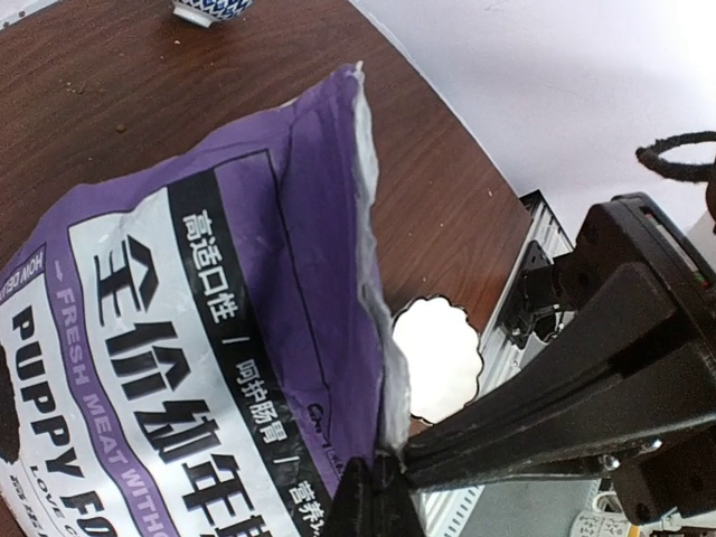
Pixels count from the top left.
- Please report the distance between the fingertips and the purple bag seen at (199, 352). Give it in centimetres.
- 6.6 cm
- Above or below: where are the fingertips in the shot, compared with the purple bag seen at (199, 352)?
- below
